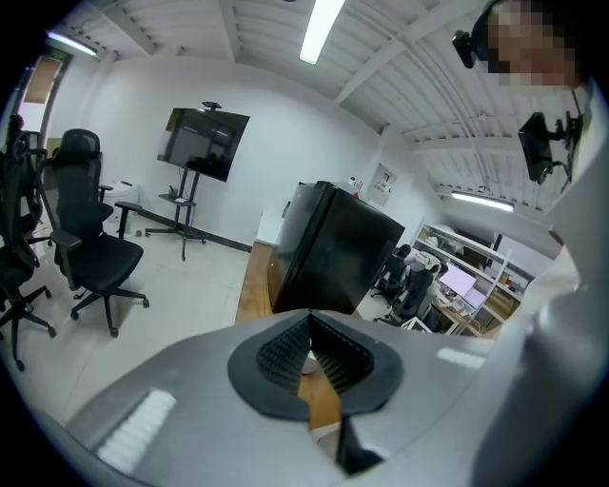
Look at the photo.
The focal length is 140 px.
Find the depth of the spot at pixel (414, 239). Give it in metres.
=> About 2.913 m.
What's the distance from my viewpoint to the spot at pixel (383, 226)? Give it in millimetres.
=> About 466 mm.
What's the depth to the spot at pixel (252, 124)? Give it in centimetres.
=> About 155.6 cm.
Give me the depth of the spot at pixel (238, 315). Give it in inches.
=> About 16.5 in.
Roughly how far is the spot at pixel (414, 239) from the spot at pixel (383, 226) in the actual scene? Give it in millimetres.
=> About 3341 mm.
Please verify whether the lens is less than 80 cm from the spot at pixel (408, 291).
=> No.
